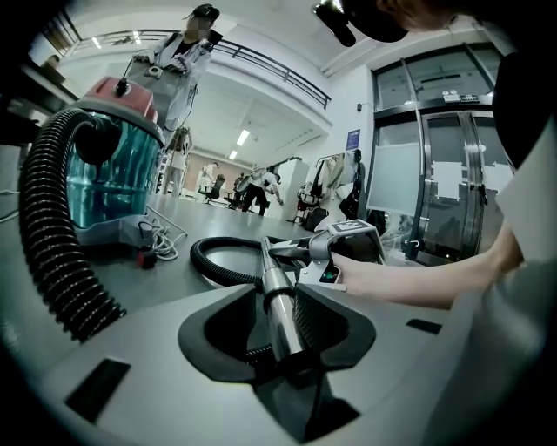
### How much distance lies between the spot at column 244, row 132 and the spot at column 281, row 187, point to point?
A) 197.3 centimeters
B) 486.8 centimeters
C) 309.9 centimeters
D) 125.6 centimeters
A)

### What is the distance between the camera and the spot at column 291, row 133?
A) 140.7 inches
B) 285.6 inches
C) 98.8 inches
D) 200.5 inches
A)

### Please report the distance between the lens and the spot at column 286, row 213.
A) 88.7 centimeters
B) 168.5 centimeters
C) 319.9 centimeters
C)

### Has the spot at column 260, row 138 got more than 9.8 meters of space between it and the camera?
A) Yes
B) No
B)

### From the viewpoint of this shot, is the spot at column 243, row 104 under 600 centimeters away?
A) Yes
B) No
A)

